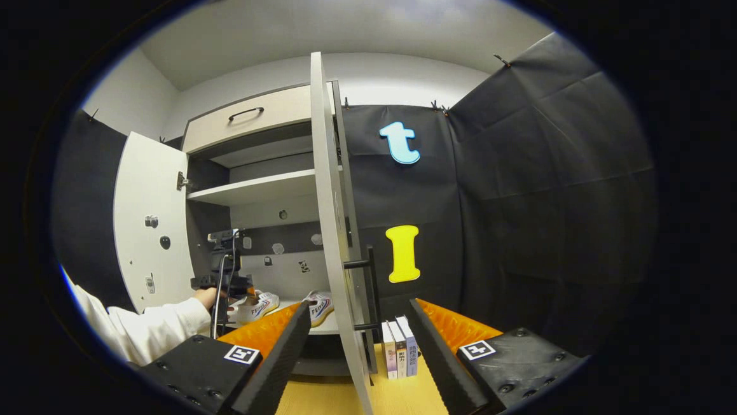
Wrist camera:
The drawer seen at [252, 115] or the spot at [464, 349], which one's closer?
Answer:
the spot at [464, 349]
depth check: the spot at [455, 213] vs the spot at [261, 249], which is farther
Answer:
the spot at [455, 213]
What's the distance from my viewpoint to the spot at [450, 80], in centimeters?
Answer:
124.6 centimetres
